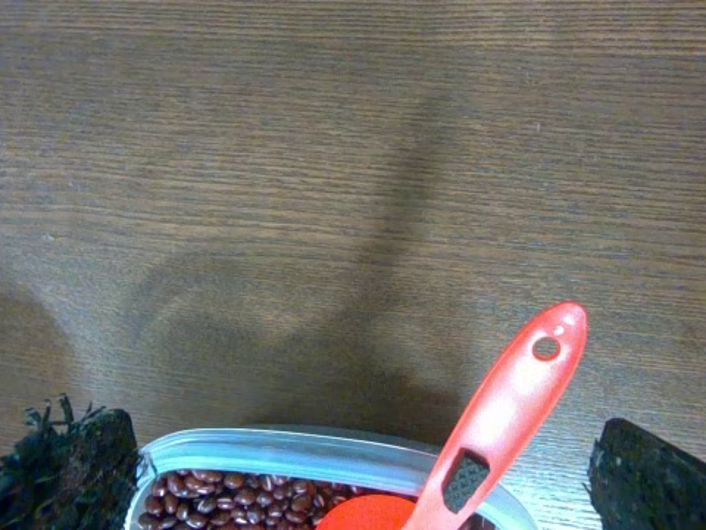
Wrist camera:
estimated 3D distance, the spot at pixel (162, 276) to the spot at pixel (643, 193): 23.1 centimetres
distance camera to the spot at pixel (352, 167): 22.6 centimetres
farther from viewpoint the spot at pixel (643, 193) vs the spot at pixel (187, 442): the spot at pixel (643, 193)
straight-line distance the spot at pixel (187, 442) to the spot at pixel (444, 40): 20.0 centimetres
